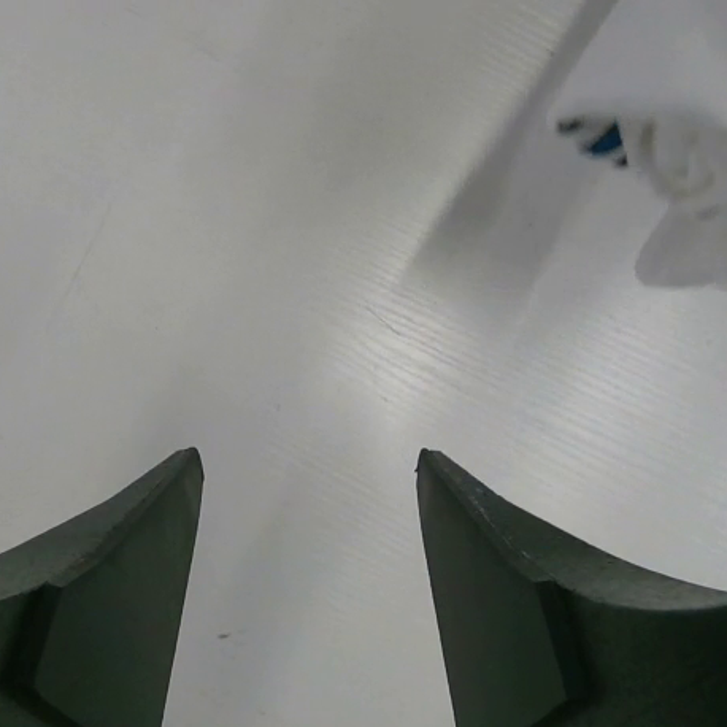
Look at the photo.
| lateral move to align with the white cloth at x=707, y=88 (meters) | 0.22 right |
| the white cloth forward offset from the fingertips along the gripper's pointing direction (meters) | 0.27 |
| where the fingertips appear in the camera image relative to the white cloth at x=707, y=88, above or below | below |
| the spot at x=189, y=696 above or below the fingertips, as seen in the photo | below |
